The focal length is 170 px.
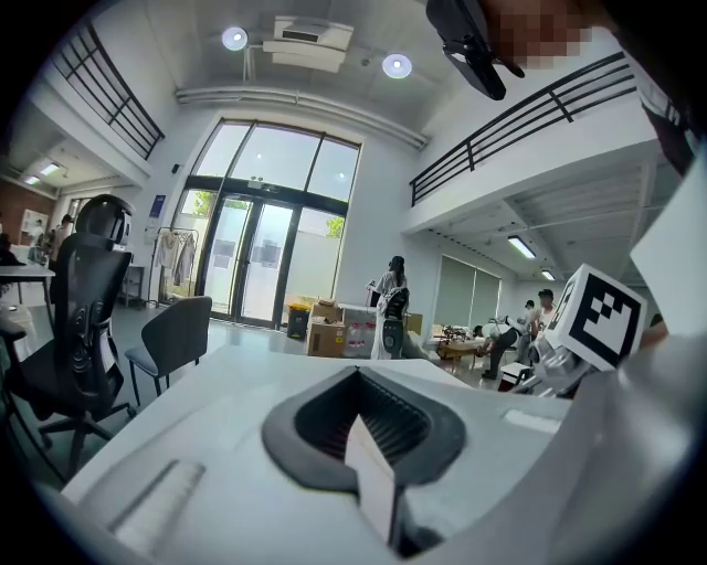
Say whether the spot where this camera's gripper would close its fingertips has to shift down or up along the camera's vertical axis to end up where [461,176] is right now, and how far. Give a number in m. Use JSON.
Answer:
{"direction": "up", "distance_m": 1.772}

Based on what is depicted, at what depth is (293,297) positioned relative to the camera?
9.621 ft

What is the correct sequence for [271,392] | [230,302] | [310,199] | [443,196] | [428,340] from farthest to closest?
1. [428,340]
2. [310,199]
3. [230,302]
4. [443,196]
5. [271,392]

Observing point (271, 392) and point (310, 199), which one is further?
point (310, 199)

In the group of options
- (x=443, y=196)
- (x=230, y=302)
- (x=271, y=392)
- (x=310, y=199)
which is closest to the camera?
(x=271, y=392)

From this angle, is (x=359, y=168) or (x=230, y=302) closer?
(x=230, y=302)

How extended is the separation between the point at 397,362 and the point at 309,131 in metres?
4.559

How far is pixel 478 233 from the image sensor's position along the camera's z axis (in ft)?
9.543

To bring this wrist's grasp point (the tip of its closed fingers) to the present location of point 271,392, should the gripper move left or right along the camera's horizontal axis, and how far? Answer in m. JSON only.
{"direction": "left", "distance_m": 0.175}

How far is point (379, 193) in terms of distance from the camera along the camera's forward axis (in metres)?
3.150

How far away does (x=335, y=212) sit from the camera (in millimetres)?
3124

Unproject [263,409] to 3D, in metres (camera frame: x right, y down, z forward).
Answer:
(-0.157, 0.213, 0.225)

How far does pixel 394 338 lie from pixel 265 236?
109.06 inches

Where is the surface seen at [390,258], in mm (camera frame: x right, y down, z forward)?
(688, -524, 3221)

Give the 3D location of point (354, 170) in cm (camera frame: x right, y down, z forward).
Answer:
(-3.0, -252.6, 324.8)

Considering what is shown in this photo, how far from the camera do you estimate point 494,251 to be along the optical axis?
354.2 cm

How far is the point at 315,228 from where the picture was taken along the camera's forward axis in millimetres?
3055

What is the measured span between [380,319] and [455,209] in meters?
1.873

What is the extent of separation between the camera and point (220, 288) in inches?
99.82

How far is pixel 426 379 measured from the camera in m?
0.434

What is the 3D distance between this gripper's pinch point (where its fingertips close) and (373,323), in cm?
255.7

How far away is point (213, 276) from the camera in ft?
8.185

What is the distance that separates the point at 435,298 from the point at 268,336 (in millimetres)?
3434

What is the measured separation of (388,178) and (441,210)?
5.264 ft

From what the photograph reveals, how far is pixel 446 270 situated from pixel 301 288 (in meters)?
3.320

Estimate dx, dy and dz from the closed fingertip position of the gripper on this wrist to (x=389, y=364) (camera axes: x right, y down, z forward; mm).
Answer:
(104, 209, 406)
